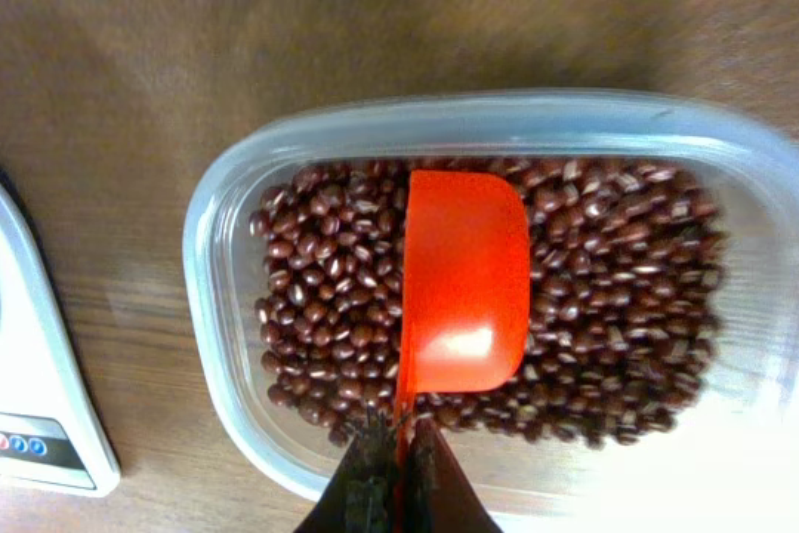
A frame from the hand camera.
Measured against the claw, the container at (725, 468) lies right.
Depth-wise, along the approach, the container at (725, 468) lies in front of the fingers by 7cm.
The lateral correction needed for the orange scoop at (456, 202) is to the right.
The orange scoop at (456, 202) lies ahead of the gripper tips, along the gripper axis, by 3cm.
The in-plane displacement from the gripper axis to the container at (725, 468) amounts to 13cm to the right and 9cm down.
